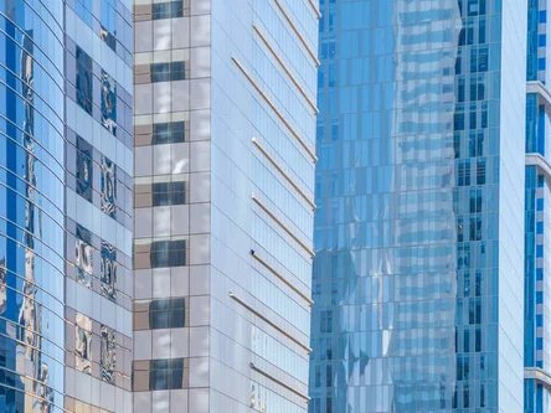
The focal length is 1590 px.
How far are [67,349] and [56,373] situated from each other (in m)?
5.05

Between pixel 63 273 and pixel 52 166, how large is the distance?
18.7 ft

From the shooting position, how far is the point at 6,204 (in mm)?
69267

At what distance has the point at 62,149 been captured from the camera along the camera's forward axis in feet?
255

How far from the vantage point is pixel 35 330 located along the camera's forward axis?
234 ft

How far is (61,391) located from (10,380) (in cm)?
707

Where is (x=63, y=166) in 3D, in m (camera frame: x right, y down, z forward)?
(-10.52, -1.98, 78.73)

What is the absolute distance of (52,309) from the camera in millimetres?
74046

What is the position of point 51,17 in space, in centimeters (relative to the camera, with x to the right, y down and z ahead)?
(-1060, -893, 7492)

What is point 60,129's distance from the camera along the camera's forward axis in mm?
76797

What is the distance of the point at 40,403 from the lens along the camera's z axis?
7160cm

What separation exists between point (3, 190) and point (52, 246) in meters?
6.20

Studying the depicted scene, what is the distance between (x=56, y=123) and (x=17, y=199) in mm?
6641

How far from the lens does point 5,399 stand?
67.5 m

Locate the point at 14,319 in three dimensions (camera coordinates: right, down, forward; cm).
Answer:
(-1138, 492, 6890)

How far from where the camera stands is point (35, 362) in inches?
2799

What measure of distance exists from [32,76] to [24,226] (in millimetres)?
7105

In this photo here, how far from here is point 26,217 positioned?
7122cm
